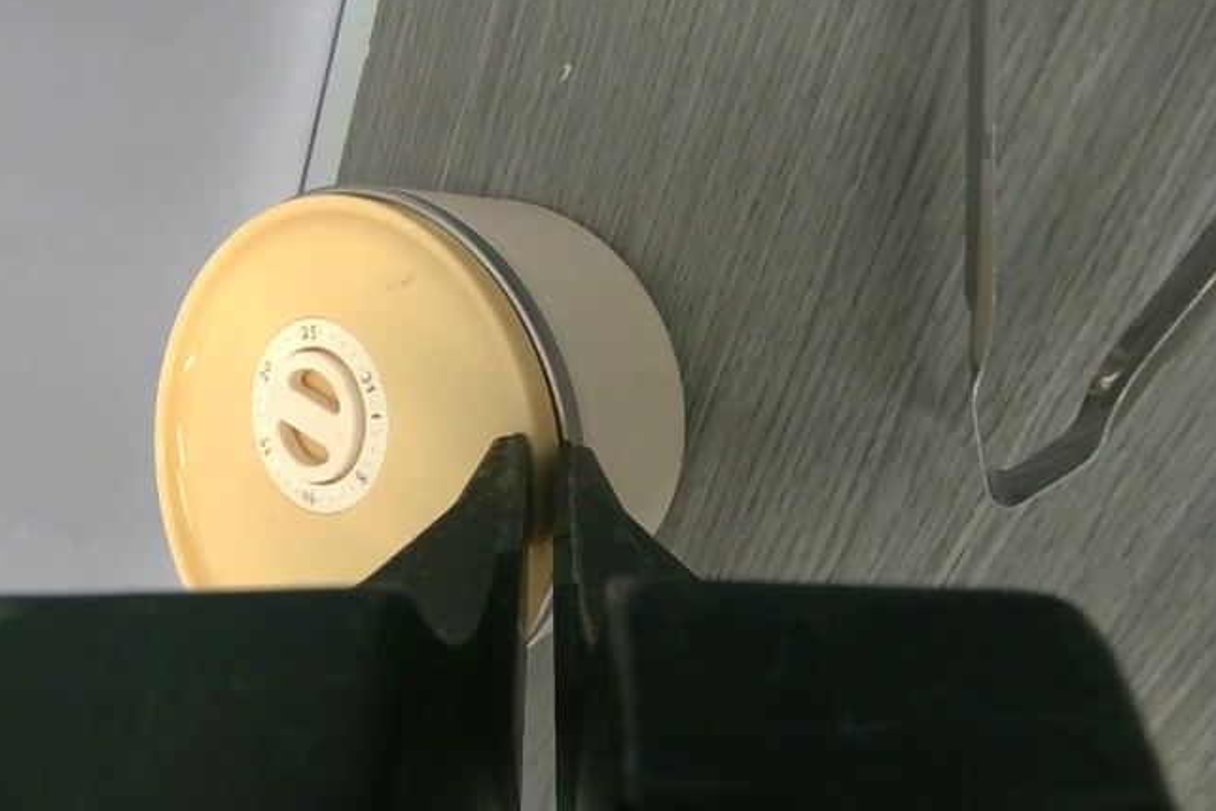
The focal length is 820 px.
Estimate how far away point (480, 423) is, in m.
0.149
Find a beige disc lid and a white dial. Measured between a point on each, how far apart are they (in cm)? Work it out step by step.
Beige disc lid: pixel (349, 360), depth ≈ 16.0 cm
White dial: pixel (321, 421), depth ≈ 16.4 cm
Gap across the image ≈ 1.4 cm
Depth gap = 16.4 - 16.0 = 0.4 cm
Straight-line distance = √(gap across the image² + depth gap²) = √(1.4² + 0.4²) = 1.5 cm
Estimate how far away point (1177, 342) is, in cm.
15.5
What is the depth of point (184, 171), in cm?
25.4
